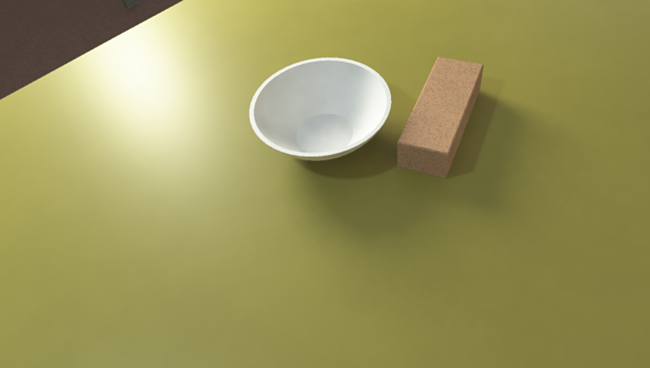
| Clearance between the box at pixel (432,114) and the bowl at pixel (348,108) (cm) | 1.3 |
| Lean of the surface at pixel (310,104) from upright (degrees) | 45 |
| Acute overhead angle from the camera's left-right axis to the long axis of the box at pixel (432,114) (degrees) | 66 |
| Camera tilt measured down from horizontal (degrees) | 51 |
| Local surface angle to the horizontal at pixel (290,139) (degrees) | 44 |
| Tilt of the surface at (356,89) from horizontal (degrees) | 50 |
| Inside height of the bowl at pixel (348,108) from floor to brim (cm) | 2.9 |
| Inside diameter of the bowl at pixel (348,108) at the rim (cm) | 8.7 |
